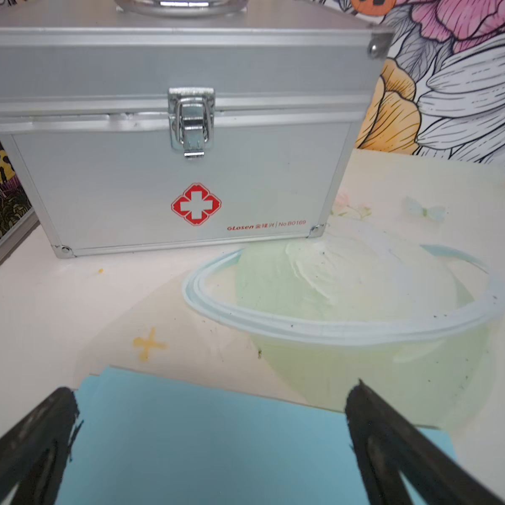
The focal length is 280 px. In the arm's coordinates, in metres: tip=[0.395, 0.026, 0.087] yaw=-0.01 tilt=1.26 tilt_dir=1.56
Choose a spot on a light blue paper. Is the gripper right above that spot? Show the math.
Light blue paper: at (205, 437)
Spot straight below the gripper: (213, 458)
Offset right in the image ≈ -0.005 m
Offset up in the image ≈ 0.009 m
Image right, in the arm's axes = (cos(yaw), sin(yaw)) = (cos(-0.01), sin(-0.01)) = (1.000, -0.010)
Image up, in the arm's axes = (-sin(yaw), cos(yaw)) = (0.010, 1.000)
Move = offset right · image right + offset up · image up = -0.005 · (1.000, -0.010) + 0.009 · (0.010, 1.000) = (-0.005, 0.009) m
New position = tip + move = (0.395, 0.026) + (-0.005, 0.009) = (0.390, 0.035) m
Length of the move = √((-0.005)² + 0.009²) = 0.010 m
Lined up (within 0.02 m)? 0.010 < 0.02, so yes
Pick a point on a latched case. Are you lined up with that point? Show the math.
Latched case: at (170, 183)
Spot straight below the gripper: (213, 458)
Offset right in the image ≈ -0.033 m
Offset up in the image ≈ 0.144 m
Image right, in the arm's axes = (cos(yaw), sin(yaw)) = (cos(-0.01), sin(-0.01)) = (1.000, -0.010)
Image up, in the arm's axes = (-sin(yaw), cos(yaw)) = (0.010, 1.000)
Move = offset right · image right + offset up · image up = -0.033 · (1.000, -0.010) + 0.144 · (0.010, 1.000) = (-0.032, 0.144) m
New position = tip + move = (0.395, 0.026) + (-0.032, 0.144) = (0.363, 0.170) m
Length of the move = √((-0.032)² + 0.144²) = 0.148 m
Lined up (within 0.02 m)? 0.148 ≥ 0.02, so no
